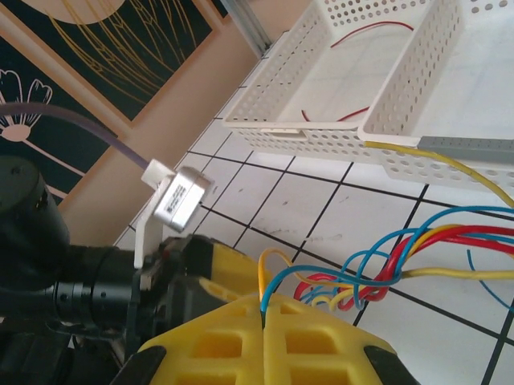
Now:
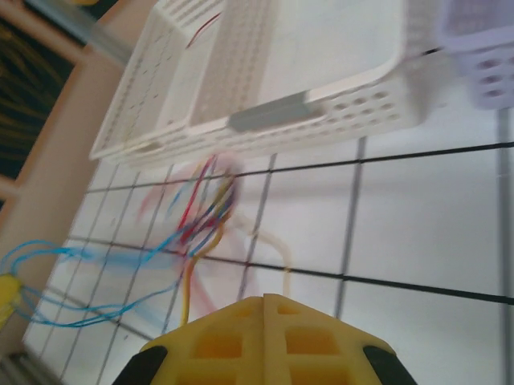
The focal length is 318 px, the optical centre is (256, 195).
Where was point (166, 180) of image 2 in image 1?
[286, 168]
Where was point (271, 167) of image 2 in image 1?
[421, 195]
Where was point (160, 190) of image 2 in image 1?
[277, 176]
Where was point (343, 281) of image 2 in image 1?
[500, 341]
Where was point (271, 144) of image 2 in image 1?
[437, 175]
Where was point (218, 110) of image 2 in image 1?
[386, 123]
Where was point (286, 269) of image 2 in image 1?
[424, 303]
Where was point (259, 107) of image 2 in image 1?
[466, 140]
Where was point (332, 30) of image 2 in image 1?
out of view
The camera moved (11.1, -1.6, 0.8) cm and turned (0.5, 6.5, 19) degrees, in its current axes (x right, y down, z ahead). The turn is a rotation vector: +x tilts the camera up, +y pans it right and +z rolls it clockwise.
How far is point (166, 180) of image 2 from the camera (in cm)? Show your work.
Same point in image 1: (286, 168)
Lens distortion: small
With the camera's turn undone = (286, 168) rotated by (-0.5, -6.5, -19) degrees = (241, 168)
Parallax in x = 241 - 166 = 75 px
Pixels from centre = 241 - 256 = -15 px
Depth = (focal length * move right - pixels from centre * move ahead) / parallax = (318 * 11.1 - (-15) * 0.8) / 75 = (3529.8 - (-12)) / 75 = 3541.8 / 75 = 47.2 cm
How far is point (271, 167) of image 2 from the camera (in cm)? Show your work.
Same point in image 1: (421, 195)
Lens distortion: small
With the camera's turn undone = (421, 195) rotated by (-0.5, -6.5, -19) degrees = (370, 152)
Parallax in x = 370 - 271 = 99 px
Pixels from centre = 370 - 256 = 114 px
Depth = (focal length * move right - pixels from centre * move ahead) / parallax = (318 * 11.1 - 114 * 0.8) / 99 = (3529.8 - 91.2) / 99 = 3438.6 / 99 = 34.7 cm
